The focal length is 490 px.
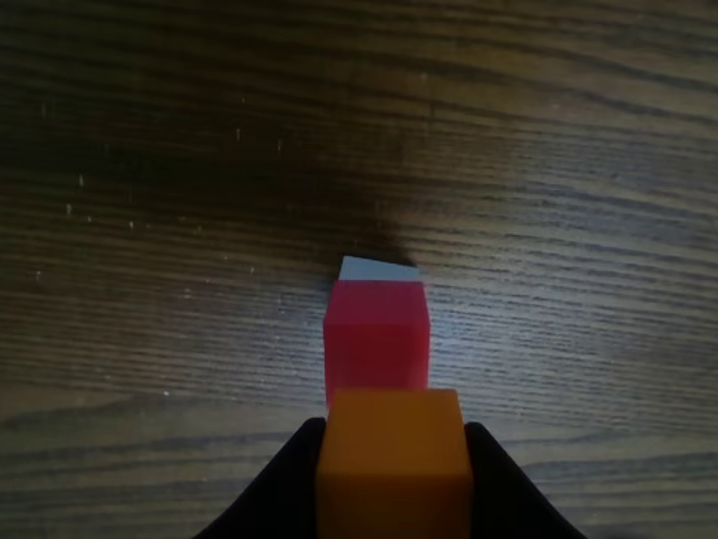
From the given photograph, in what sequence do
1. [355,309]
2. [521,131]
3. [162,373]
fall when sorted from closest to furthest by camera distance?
[355,309] → [521,131] → [162,373]

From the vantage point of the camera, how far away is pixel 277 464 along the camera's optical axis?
8.2 centimetres

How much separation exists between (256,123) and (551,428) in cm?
15.5

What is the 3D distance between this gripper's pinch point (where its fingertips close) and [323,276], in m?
0.081

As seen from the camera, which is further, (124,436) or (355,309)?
(124,436)

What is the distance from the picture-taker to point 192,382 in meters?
0.183

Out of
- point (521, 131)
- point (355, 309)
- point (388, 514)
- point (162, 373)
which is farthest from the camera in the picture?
point (162, 373)

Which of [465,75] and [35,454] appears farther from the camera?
[35,454]

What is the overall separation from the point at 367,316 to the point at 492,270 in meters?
0.061

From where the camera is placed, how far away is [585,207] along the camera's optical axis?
156mm

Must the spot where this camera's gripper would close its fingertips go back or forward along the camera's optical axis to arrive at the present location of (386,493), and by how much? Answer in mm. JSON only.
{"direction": "back", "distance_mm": 19}

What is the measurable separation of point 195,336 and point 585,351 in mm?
142

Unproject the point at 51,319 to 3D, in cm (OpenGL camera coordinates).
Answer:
(-10.9, -1.8, -17.8)

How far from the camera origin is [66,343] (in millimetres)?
180

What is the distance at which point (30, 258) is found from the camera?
6.72 inches

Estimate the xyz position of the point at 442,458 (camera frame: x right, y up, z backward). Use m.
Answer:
(0.014, -0.032, -0.080)

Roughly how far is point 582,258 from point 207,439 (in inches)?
6.12

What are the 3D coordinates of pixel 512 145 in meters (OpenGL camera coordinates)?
(0.049, 0.039, -0.151)

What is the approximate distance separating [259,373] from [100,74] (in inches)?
4.35

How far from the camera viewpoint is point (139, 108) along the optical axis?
0.154 m

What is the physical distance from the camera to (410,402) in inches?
3.73

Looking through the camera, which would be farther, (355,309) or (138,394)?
(138,394)

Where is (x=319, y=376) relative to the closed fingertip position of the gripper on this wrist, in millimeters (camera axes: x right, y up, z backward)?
(-20, -4, -84)

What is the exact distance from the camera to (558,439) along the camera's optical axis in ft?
0.609

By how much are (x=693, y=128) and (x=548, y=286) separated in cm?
6.8

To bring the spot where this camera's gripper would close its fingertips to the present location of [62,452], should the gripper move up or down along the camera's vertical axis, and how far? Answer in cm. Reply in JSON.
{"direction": "down", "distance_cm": 3.6}

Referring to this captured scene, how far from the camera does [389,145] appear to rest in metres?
0.153
